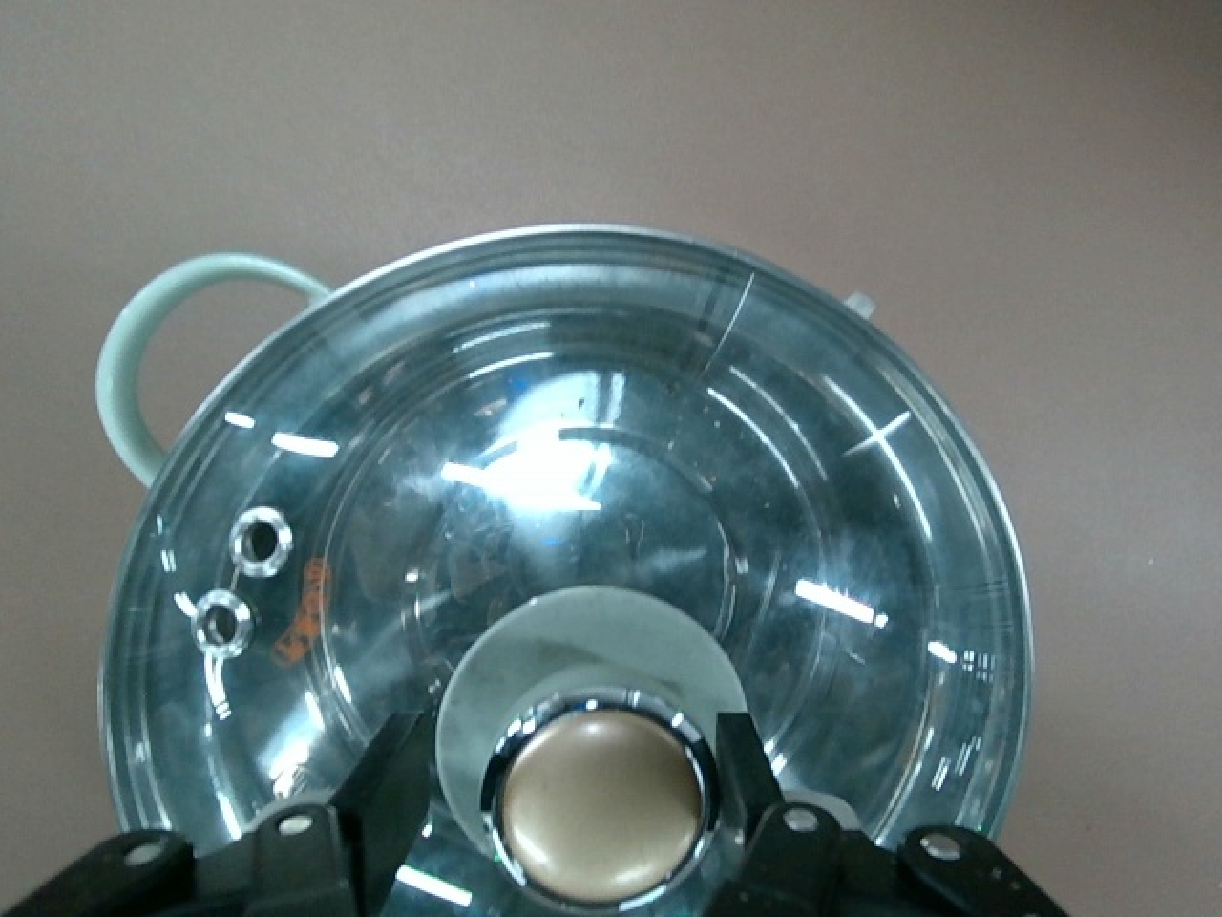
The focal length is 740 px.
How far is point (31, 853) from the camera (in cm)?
31.2
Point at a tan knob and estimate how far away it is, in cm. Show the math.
Pixel: (598, 803)
Edge pixels: (517, 751), (683, 862)
Apparent size = sqrt((683 - 517)^2 + (862 - 751)^2) = 200 px
Actual size ≈ 3.6 cm
Depth = focal length * actual size / apparent size = 740 * 3.6 / 200 = 13.3 cm
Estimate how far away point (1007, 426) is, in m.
0.343
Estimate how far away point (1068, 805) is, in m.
0.358
